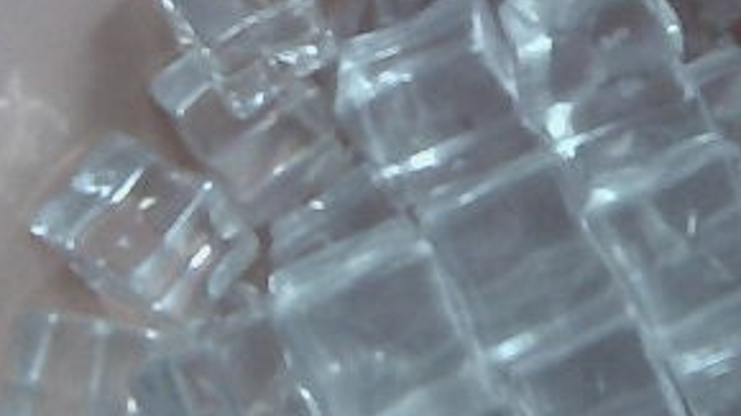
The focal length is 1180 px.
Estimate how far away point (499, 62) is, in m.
0.167
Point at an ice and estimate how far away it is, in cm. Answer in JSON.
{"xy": [146, 228], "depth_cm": 17.8}
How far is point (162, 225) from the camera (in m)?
0.178
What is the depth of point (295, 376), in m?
0.162
